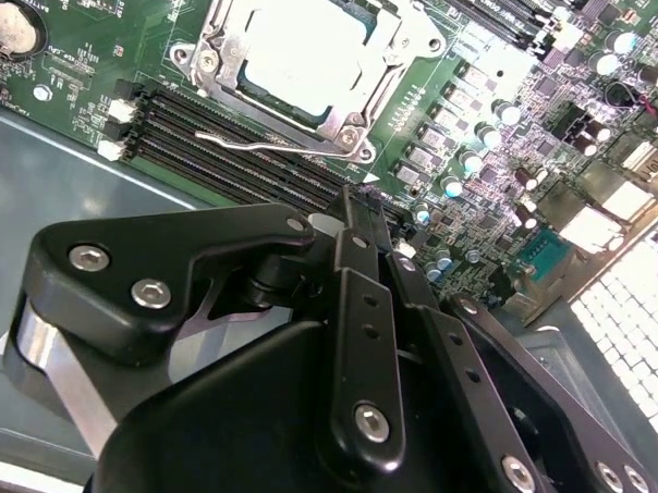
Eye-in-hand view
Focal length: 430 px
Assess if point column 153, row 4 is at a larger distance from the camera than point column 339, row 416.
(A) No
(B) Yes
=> (B) Yes
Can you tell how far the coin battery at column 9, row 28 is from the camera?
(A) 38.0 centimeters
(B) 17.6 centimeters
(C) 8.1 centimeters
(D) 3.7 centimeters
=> (B) 17.6 centimeters
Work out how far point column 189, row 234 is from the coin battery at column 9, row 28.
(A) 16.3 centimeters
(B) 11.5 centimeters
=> (A) 16.3 centimeters
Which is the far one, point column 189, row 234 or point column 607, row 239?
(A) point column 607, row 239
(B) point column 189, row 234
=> (A) point column 607, row 239
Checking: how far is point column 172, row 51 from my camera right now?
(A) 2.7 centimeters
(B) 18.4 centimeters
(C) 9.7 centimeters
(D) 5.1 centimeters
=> (B) 18.4 centimeters
